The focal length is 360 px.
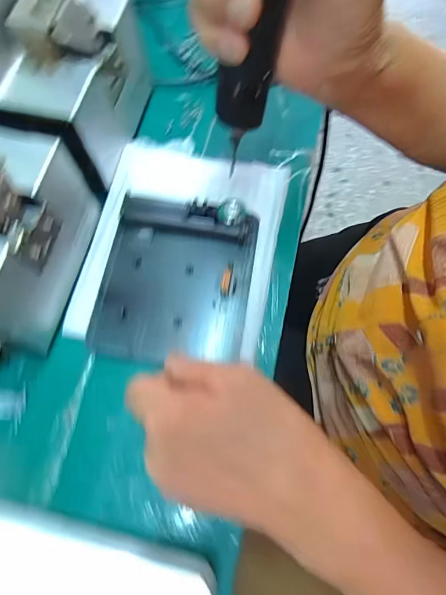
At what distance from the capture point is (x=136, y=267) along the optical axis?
0.283 metres

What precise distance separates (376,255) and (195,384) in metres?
0.243

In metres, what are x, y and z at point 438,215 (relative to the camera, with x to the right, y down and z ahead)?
(0.159, -0.060, 0.261)

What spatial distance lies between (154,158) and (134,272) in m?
0.109

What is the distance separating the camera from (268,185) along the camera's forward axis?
0.306 metres

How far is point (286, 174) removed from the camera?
1.035 feet

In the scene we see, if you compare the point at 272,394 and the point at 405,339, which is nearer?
the point at 272,394

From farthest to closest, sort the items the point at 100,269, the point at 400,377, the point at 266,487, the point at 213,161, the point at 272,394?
1. the point at 213,161
2. the point at 100,269
3. the point at 400,377
4. the point at 272,394
5. the point at 266,487

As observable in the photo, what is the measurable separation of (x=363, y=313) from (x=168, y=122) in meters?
0.247

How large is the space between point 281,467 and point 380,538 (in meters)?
0.058

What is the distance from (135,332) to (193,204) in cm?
11.5

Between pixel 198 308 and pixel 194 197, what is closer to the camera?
pixel 198 308

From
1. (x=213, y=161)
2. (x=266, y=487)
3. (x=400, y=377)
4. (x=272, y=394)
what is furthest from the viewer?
(x=213, y=161)

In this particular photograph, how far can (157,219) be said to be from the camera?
287 millimetres

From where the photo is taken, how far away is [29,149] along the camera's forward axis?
23.1 centimetres

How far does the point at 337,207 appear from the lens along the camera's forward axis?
1185mm

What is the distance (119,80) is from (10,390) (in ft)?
0.795

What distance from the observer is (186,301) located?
0.897 feet

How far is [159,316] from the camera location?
0.268 meters

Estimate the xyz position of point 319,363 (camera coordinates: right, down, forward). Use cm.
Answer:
(10.0, 6.9, 36.0)

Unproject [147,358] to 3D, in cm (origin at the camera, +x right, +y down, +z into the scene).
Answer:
(-5.4, 4.5, 25.7)

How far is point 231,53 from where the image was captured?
19.8 cm

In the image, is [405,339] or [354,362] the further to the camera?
[354,362]
